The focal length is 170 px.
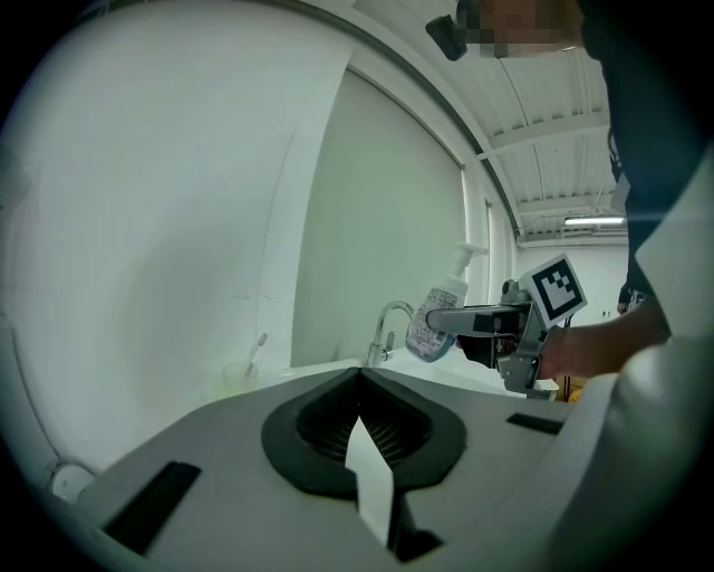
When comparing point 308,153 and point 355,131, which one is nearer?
point 308,153

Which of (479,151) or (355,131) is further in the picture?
(479,151)

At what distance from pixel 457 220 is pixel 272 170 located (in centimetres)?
153.6

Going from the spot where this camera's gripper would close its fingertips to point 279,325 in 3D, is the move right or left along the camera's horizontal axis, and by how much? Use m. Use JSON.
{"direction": "left", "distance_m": 0.212}

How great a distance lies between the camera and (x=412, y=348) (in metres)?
0.217

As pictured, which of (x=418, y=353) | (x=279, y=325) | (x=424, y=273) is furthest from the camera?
(x=424, y=273)

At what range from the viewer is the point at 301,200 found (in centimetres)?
42.2

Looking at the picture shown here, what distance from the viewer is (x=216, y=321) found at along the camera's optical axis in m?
0.315

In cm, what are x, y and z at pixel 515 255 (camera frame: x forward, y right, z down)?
(265.6, 316.3, -61.3)

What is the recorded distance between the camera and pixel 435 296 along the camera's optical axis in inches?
8.52

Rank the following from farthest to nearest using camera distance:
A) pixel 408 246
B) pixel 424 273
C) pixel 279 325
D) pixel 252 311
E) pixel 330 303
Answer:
pixel 424 273 → pixel 408 246 → pixel 330 303 → pixel 279 325 → pixel 252 311

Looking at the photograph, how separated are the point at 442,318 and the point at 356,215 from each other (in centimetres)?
63.2

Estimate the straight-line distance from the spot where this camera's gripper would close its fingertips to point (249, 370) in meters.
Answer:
0.345

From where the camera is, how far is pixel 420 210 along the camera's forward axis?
0.991 meters

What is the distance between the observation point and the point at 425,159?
42.04 inches

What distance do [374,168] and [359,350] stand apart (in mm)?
901

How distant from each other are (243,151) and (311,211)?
1.005ft

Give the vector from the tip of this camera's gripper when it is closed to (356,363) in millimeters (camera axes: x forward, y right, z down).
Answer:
(424, -18, 208)

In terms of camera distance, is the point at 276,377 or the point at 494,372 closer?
the point at 276,377

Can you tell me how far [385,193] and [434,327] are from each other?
31.98 inches

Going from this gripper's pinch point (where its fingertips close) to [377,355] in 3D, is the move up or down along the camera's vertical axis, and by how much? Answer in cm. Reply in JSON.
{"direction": "down", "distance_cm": 17.5}

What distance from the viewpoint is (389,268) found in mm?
832

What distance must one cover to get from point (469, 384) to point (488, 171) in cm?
260.1

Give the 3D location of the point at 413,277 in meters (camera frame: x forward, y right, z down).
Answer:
(0.949, 0.312, -0.046)

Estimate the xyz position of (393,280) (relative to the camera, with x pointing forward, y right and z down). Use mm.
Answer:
(846, 172, -23)

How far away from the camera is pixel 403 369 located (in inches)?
23.58

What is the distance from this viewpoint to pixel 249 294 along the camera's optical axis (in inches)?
14.10
